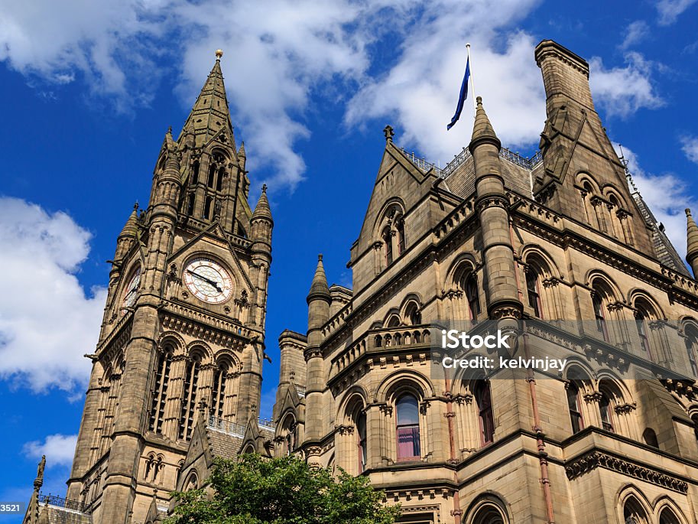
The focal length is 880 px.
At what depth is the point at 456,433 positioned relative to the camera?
26.1m

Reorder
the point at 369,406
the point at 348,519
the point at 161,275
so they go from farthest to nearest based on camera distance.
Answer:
the point at 161,275
the point at 369,406
the point at 348,519

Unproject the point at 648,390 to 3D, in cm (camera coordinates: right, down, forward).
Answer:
(922, 395, 2703)

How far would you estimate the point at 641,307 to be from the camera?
103 ft

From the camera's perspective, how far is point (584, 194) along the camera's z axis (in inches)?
1322

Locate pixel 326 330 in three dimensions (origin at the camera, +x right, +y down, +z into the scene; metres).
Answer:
(-0.88, 2.74, 35.07)

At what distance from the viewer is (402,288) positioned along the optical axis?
3188 cm

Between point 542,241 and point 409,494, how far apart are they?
9.72m

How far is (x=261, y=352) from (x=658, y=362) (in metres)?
37.3

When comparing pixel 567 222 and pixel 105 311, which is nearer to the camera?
pixel 567 222

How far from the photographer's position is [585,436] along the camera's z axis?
23511 mm

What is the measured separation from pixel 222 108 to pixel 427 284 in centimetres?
5332

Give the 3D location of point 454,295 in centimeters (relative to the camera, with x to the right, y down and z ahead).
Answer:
(351, 112, 2926)

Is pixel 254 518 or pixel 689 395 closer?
pixel 254 518

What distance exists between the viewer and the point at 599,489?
2248 centimetres

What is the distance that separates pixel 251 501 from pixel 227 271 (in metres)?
42.6

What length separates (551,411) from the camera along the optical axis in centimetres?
2473

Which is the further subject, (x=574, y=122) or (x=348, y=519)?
(x=574, y=122)

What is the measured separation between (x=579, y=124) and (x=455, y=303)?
11.8 metres

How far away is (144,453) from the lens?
5345 centimetres

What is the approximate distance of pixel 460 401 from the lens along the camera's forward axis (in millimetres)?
26575

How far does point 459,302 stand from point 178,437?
32.0 metres

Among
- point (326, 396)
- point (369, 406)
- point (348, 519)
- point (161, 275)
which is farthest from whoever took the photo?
point (161, 275)
